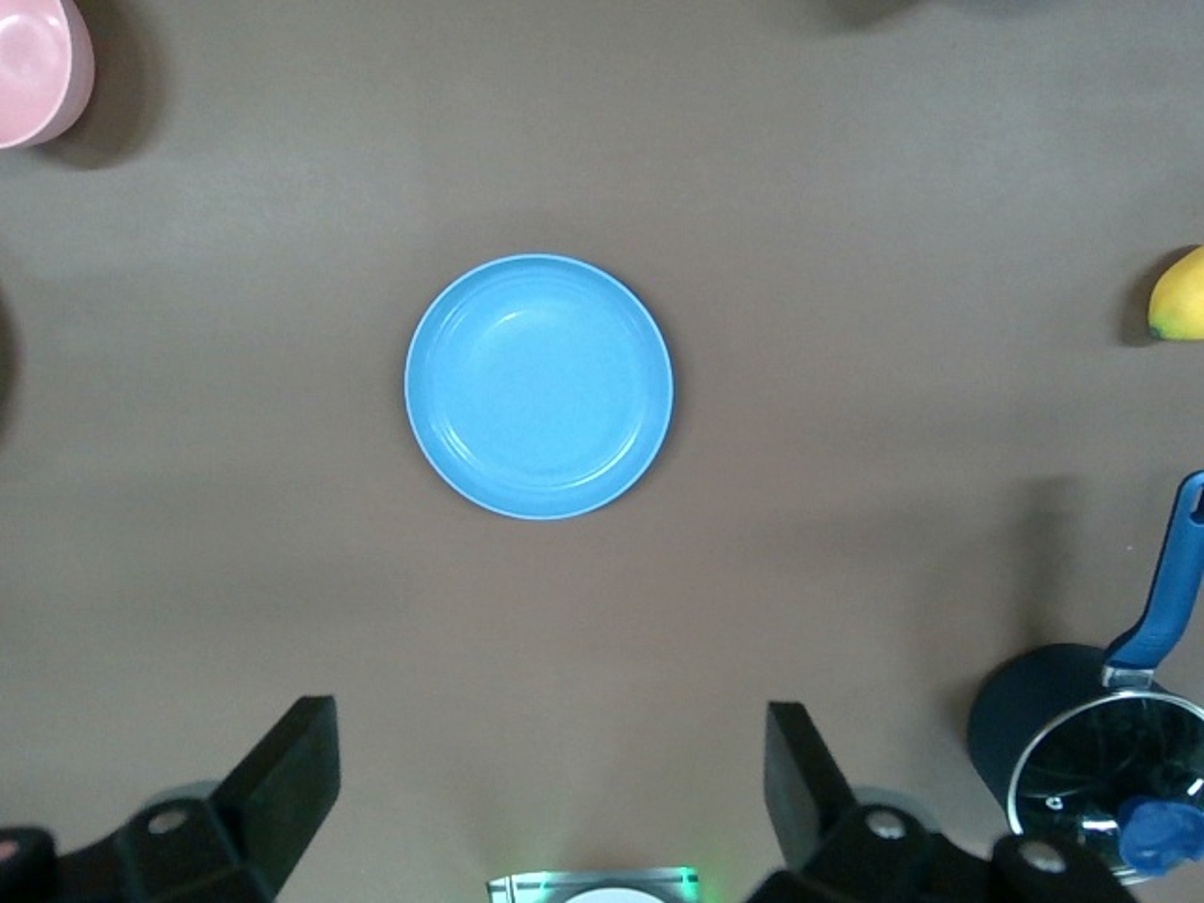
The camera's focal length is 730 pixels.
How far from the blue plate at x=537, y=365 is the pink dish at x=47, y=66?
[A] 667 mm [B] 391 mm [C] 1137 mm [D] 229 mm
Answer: B
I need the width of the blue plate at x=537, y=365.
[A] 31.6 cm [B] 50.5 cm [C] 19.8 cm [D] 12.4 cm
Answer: C
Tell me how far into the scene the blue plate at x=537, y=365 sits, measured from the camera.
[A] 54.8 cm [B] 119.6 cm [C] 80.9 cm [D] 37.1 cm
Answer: A
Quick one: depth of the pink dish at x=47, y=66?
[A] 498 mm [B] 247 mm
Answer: A
